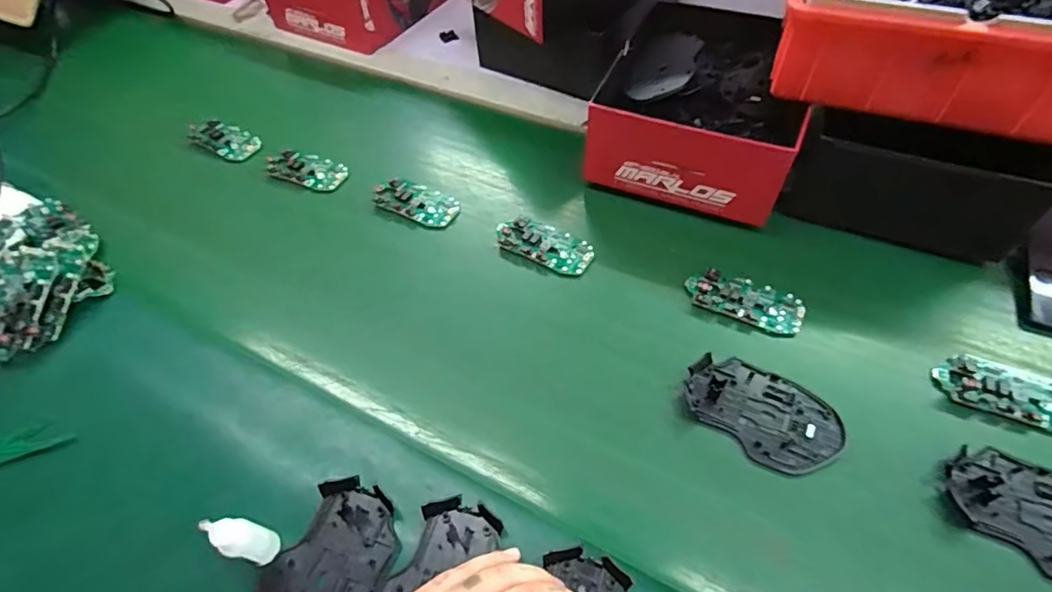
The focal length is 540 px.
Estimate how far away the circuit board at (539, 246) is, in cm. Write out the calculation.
Edges: (498, 225), (590, 264)
True span ≈ 9.8 cm
Span in pixels = √((590 − 498)² + (264 − 225)²) = 100 px
Depth = focal length × true span / span in pixels = 540 × 9.8 / 100 = 52.9 cm
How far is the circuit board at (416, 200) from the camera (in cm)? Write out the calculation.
Edges: (376, 186), (455, 218)
True span ≈ 9.1 cm
Span in pixels = √((455 − 376)² + (218 − 186)²) = 85 px
Depth = focal length × true span / span in pixels = 540 × 9.1 / 85 = 57.8 cm
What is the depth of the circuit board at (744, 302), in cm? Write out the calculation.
Edges: (684, 281), (803, 322)
True span ≈ 11.1 cm
Span in pixels = √((803 − 684)² + (322 − 281)²) = 126 px
Depth = focal length × true span / span in pixels = 540 × 11.1 / 126 = 47.6 cm
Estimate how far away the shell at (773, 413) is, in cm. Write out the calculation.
Edges: (688, 367), (833, 459)
True span ≈ 13.3 cm
Span in pixels = √((833 − 688)² + (459 − 367)²) = 172 px
Depth = focal length × true span / span in pixels = 540 × 13.3 / 172 = 41.8 cm
